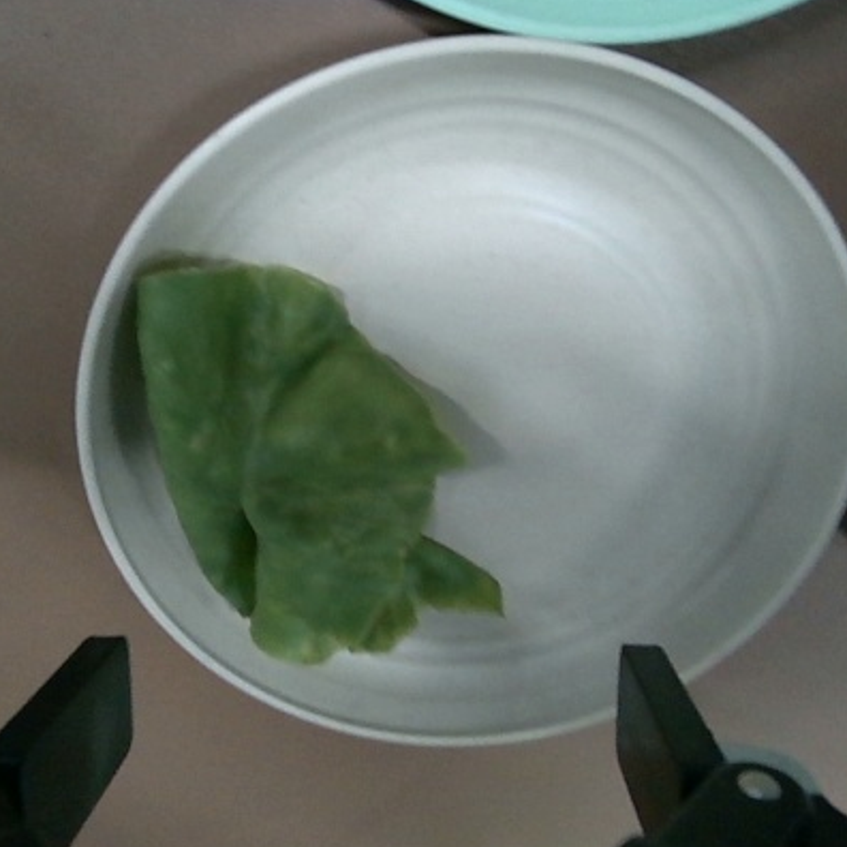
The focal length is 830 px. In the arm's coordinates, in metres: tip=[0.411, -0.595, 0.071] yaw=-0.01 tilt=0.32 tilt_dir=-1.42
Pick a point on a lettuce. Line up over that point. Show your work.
Lettuce: at (298, 465)
Spot straight below the gripper: (375, 536)
Offset right in the picture ≈ -0.018 m
Offset up in the picture ≈ 0.023 m
Picture right, in the arm's axes = (cos(yaw), sin(yaw)) = (cos(-0.01), sin(-0.01)) = (1.000, -0.010)
Picture up, in the arm's axes = (-sin(yaw), cos(yaw)) = (0.010, 1.000)
Move = offset right × picture right + offset up × picture up = -0.018 × (1.000, -0.010) + 0.023 × (0.010, 1.000) = (-0.018, 0.023) m
Target = tip + move = (0.411, -0.595) + (-0.018, 0.023) = (0.393, -0.572) m
Distance to move = √((-0.018)² + 0.023²) = 0.029 m
Lined up already (within 0.02 m)? 0.029 ≥ 0.02, so no
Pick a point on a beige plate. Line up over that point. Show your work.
Beige plate: at (657, 383)
Spot straight below the gripper: (375, 536)
Offset right in the picture ≈ 0.077 m
Offset up in the picture ≈ 0.029 m
Picture right, in the arm's axes = (cos(yaw), sin(yaw)) = (cos(-0.01), sin(-0.01)) = (1.000, -0.010)
Picture up, in the arm's axes = (-sin(yaw), cos(yaw)) = (0.010, 1.000)
Move = offset right × picture right + offset up × picture up = 0.077 × (1.000, -0.010) + 0.029 × (0.010, 1.000) = (0.077, 0.028) m
Target = tip + move = (0.411, -0.595) + (0.077, 0.028) = (0.488, -0.567) m
Distance to move = √(0.077² + 0.028²) = 0.082 m
Lined up already (within 0.02 m)? 0.082 ≥ 0.02, so no
